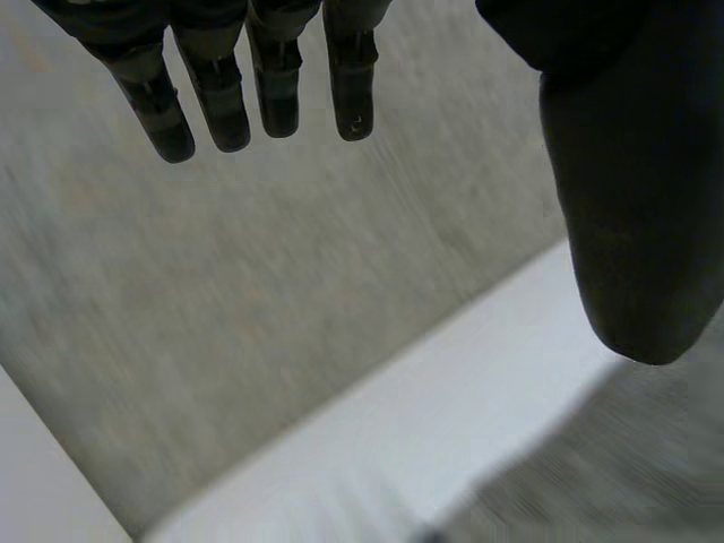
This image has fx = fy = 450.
Is point <329, 351> at less than 55 in from the camera? True or false?
true

From where this photo was taken, how far away is point <455, 484>? I need it in inches. Tell me briefly.
Depth: 13.9 in.

What's the camera's distance to point <545, 312>? I need it in inches. Tell me briefly.
21.5 in, roughly.

What's the camera depth reading for point <380, 338>? I need it in inches. Tell me briefly.
Looks like 26.1 in.

Identify the one closer to the camera: point <197, 206> or point <453, 489>. Answer in a sentence.
Point <453, 489> is the nearer one.

Give me the range from the camera to point <96, 87>. I need it in inches. Answer in a sentence.
I'd estimate 21.7 in.

Find the real distance, not the image one, between point <453, 489> and point <329, 351>. I need it in inches. Tell me briefly.
Just about 12.6 in.

what is distance between point <197, 206> and point <455, 484>
I need it in inches. Answer in a sentence.
I get 18.0 in.

